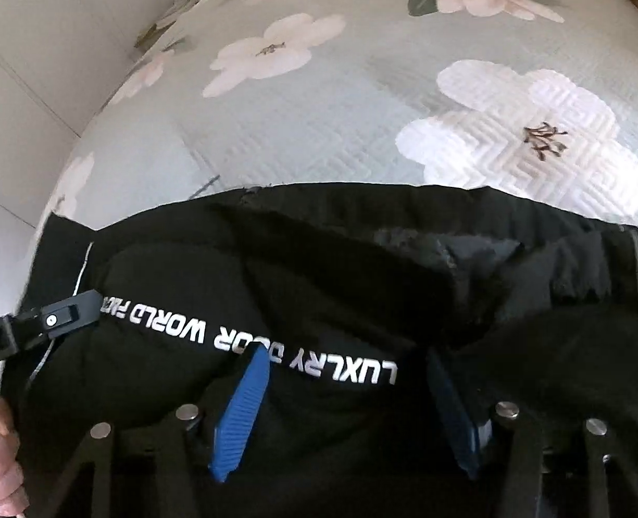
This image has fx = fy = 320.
- point x=223, y=110 or point x=233, y=30 nearer to camera
Reply in plain English.
- Point x=223, y=110 is the nearer one.
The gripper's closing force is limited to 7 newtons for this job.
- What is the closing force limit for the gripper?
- The closing force limit is 7 newtons.
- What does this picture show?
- It shows black fabric with printed lettering spread on a floral quilted cover, with gripper parts reaching in around it.
- Which is closer: point x=249, y=136, point x=195, y=96? Reply in plain English.
- Pretty sure it's point x=249, y=136.
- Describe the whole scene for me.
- A black piece of fabric, possibly a garment, with upside-down printed lettering lies on a pale quilted cover decorated with large flowers. Black gripper parts with blue ridged tips reach in from the bottom, and another dark gripper-like part holds the fabric on the left. Part of a hand shows at the left edge, and there is a pale tiled surface in the upper left.
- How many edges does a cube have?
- Twelve edges
- the depth at point x=571, y=273? Reply in plain English.
- I'd say 123mm.
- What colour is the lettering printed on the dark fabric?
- The lettering is white.
- How far back from the lens is the spot at pixel x=587, y=244? Reply in plain English.
- 127mm or so.
